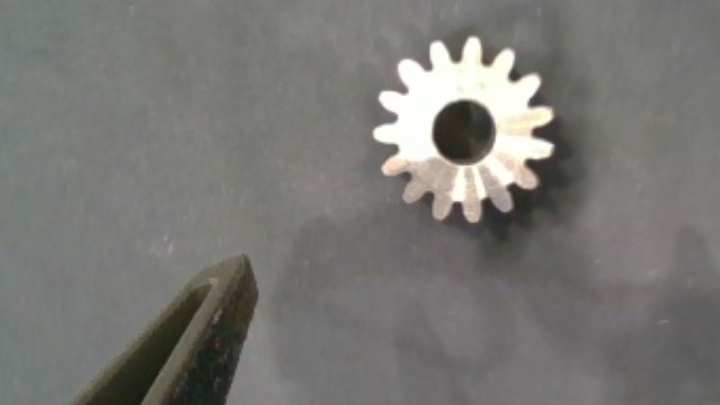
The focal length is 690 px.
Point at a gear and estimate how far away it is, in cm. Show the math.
Position in the image: (458, 134)
Edges: (443, 45), (482, 201)
Apparent size = √((482 − 443)² + (201 − 45)²) = 161 px
Actual size ≈ 3.6 cm
Distance from the camera = focal length × actual size ÷ apparent size = 690 × 3.6 ÷ 161 = 15.4 cm
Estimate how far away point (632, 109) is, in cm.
18.3
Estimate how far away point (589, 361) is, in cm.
20.4
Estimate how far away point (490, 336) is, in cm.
20.0
